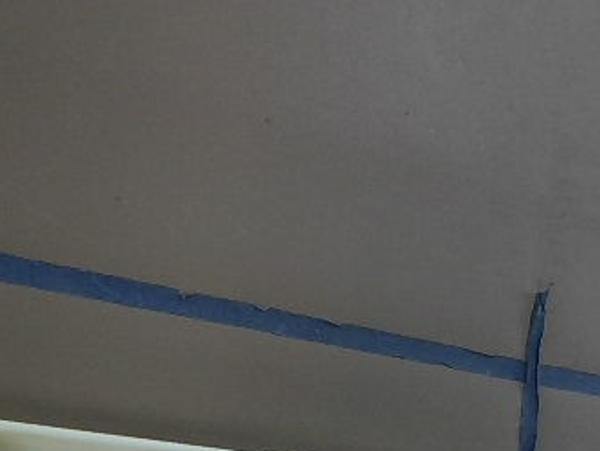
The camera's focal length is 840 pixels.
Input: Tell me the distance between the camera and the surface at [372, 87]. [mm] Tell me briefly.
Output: I'd say 371 mm.
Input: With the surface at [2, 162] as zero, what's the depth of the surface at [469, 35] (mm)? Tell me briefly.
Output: Around 99 mm, I think.
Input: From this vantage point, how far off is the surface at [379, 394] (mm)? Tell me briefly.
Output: Somewhere near 342 mm.
